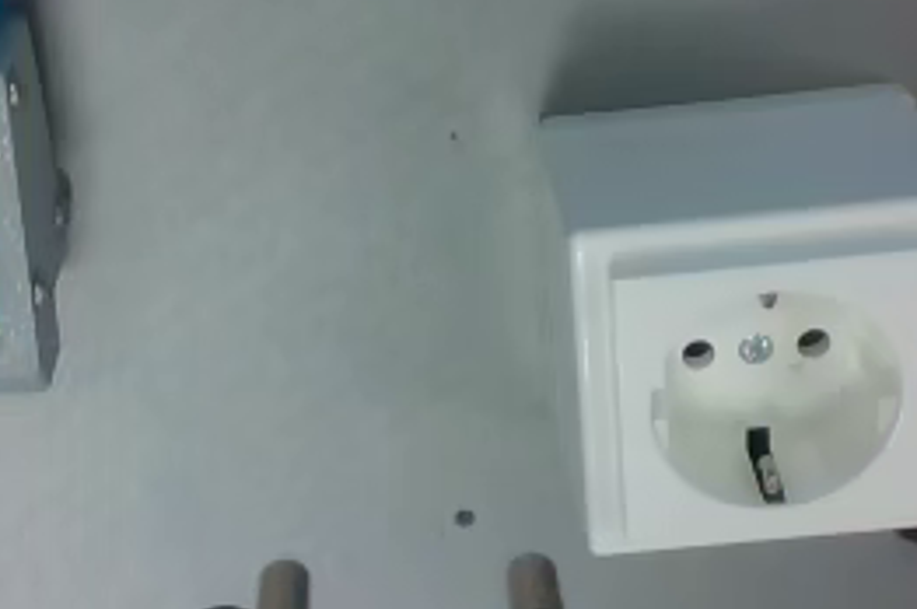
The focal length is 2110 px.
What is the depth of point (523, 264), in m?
0.382
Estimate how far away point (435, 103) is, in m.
0.367
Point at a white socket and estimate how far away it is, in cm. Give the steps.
Pixel: (761, 246)
Edge pixels: (745, 103), (786, 535)
Size in the image = sqrt((786 - 745)**2 + (535 - 103)**2) = 434 px
True size ~ 7.3 cm
Distance from the camera = focal length * true size / size in the image = 2110 * 7.3 / 434 = 35.5 cm
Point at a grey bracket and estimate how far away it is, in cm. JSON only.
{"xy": [15, 166], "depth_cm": 33.0}
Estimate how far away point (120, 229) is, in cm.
37.7
